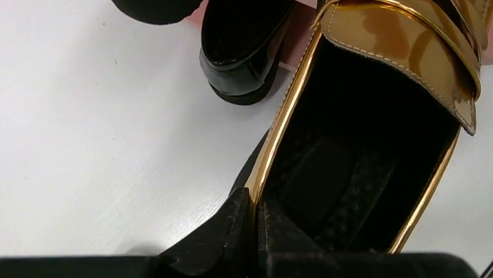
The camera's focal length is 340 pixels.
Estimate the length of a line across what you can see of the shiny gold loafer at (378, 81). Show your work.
Actual size: about 7.4 cm
Edge pixels: (305, 52), (475, 120)
Size in the image = sqrt((475 - 305)^2 + (120 - 52)^2) = 183 px
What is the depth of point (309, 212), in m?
0.17
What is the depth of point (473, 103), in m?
0.14
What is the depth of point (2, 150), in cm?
42.0
